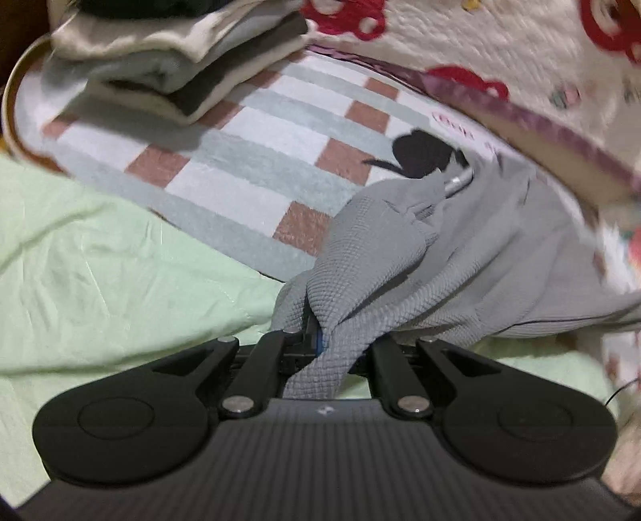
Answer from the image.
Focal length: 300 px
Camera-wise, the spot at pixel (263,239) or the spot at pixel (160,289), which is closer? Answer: The spot at pixel (160,289) is closest.
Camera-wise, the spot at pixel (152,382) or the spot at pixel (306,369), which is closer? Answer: The spot at pixel (152,382) is closest.
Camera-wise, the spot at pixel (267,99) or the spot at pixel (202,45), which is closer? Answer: The spot at pixel (202,45) is closest.
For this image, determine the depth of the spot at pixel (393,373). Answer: Roughly 7.5 cm.
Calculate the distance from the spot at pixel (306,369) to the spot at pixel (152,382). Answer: Somewhere around 5.0 cm.
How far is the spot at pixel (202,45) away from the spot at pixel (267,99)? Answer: Approximately 19.2 cm.
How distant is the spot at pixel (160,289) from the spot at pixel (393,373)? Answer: Around 21.0 cm.
